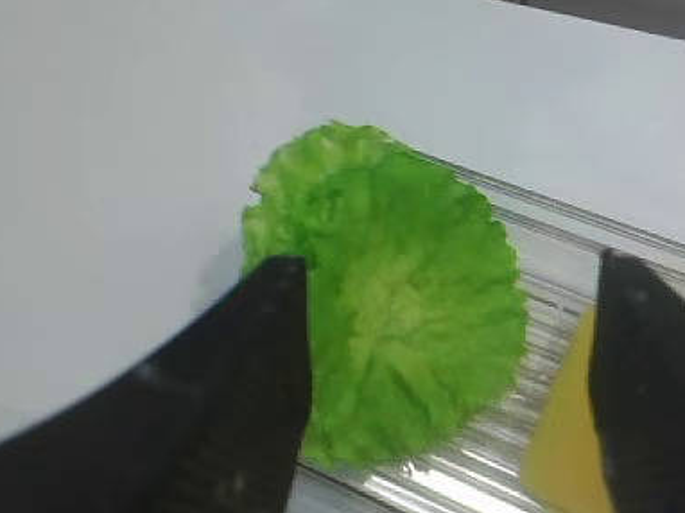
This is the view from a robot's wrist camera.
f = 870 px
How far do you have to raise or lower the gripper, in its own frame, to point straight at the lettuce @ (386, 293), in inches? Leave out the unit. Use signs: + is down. +4.7
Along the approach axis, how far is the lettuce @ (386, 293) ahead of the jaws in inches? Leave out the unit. 7.9
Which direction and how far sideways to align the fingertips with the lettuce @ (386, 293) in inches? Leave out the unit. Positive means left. +1.0
